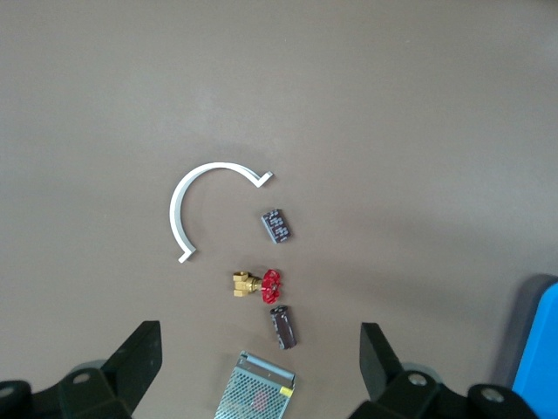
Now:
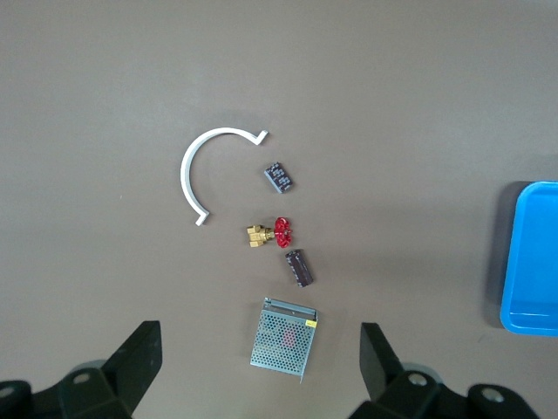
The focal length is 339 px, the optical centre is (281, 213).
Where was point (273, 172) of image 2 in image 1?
[271, 220]
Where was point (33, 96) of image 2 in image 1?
[29, 94]
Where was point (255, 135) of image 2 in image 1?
[259, 176]
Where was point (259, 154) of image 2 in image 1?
[259, 197]
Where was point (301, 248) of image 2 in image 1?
[289, 305]
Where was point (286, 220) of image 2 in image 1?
[277, 273]
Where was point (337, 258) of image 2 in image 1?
[327, 323]
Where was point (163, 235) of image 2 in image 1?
[143, 264]
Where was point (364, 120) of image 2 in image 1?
[381, 178]
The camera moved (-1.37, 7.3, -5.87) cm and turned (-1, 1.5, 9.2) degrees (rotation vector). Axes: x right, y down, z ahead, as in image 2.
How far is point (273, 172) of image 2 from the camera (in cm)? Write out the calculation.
In image 1: (271, 220)
Lens distortion: small
Corrected for the turn = (271, 220) rotated by (1, -1.5, -9.2) degrees = (263, 216)
Shift in y = 216 - 172 = 44 px
Pixels from centre = 216 - 213 = 3 px
Depth = (focal length * move down - pixels from centre * move ahead) / shift = (339 * 7.3 - 3 * (-5.87)) / 44 = (2474.7 - (-17.61)) / 44 = 2492.31 / 44 = 56.6 cm
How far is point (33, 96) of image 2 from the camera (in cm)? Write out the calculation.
In image 1: (29, 94)
Lens distortion: small
Corrected for the turn = (29, 94) rotated by (1, -1.5, -9.2) degrees = (-3, 129)
Shift in x = -3 - 33 = -36 px
Pixels from centre = -3 - 281 = -284 px
Depth = (focal length * move right - pixels from centre * move ahead) / shift = (339 * (-1.37) - (-284) * (-5.87)) / (-36) = (-464.43 - 1667.08) / (-36) = -2131.51 / (-36) = 59.2 cm
